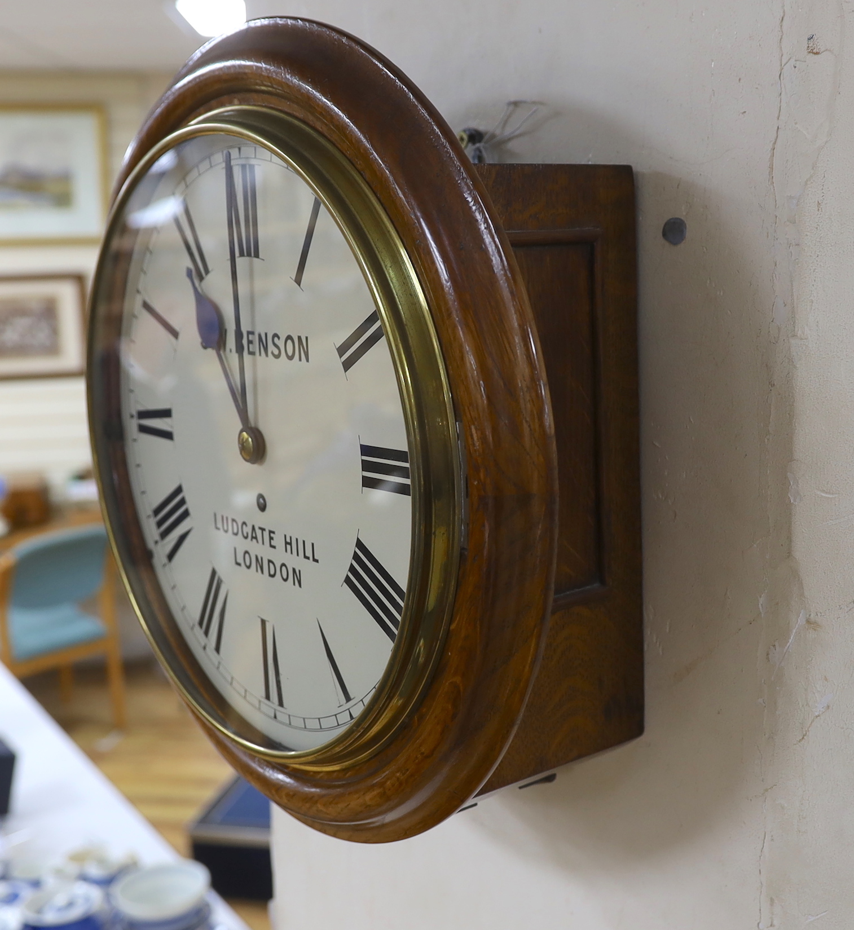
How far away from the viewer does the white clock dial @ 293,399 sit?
29.3 inches
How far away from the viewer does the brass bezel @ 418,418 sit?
25.1 inches
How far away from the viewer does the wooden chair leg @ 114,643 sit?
155.7 inches
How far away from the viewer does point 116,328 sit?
34.2 inches
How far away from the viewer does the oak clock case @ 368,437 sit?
27.3 inches
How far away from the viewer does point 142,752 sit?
150.7 inches
